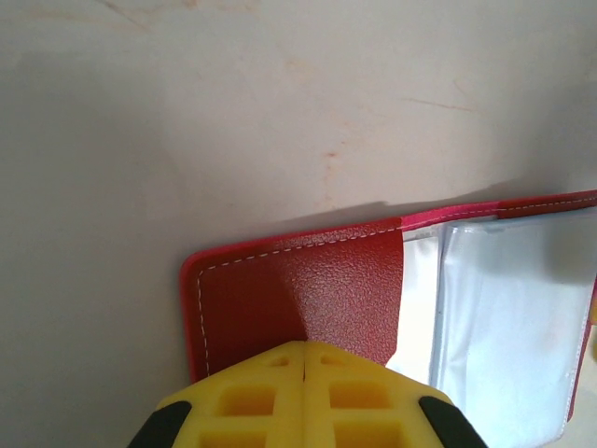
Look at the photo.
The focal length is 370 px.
How much distance separates the camera from the point at [346, 271]?
a) 5.4 in b) 3.7 in
Answer: b
For this image, determine the depth of the point at [312, 121].
a) 3.2 in b) 6.2 in
Answer: a
Estimate depth: the point at [30, 256].
a) 3.5 in b) 2.4 in c) 7.2 in d) 5.0 in
Answer: b
